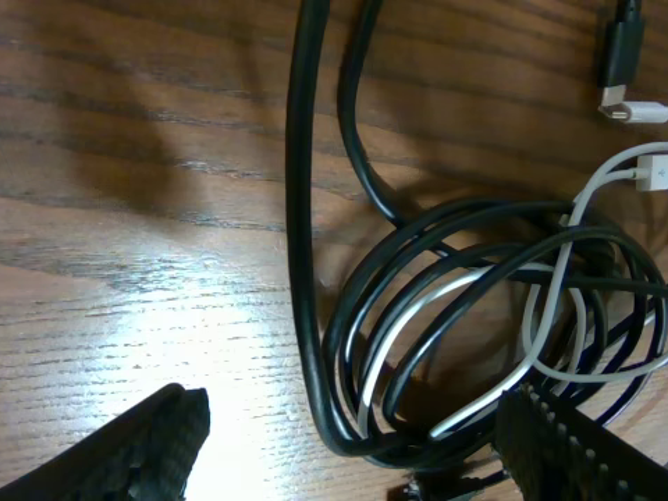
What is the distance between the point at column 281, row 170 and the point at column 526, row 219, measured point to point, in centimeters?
It comes to 9.0cm.

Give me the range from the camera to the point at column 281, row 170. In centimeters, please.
12.9cm, roughly.

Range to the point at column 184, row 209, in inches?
It's 4.9in away.

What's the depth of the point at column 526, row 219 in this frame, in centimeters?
15.9cm.

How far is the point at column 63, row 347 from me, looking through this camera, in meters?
I'd estimate 0.129m.

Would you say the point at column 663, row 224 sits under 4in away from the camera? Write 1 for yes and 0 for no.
0

